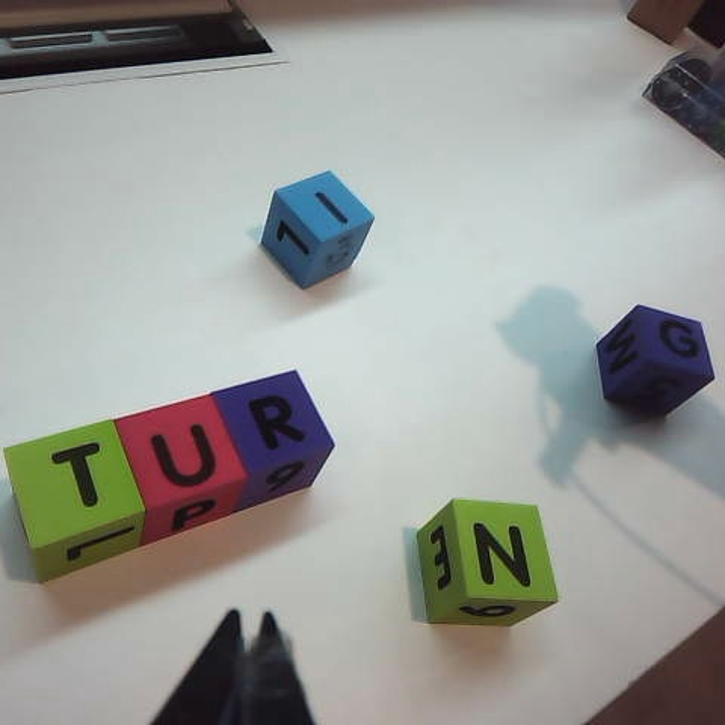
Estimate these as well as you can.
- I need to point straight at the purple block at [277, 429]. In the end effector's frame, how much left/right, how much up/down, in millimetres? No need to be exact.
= 13 left / 123 down
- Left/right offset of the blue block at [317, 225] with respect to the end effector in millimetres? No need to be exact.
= 8 right
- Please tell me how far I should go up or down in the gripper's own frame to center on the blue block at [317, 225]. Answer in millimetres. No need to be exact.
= 59 down
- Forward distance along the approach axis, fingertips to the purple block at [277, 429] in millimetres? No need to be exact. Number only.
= 230
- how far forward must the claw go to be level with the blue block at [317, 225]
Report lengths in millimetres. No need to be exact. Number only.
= 373
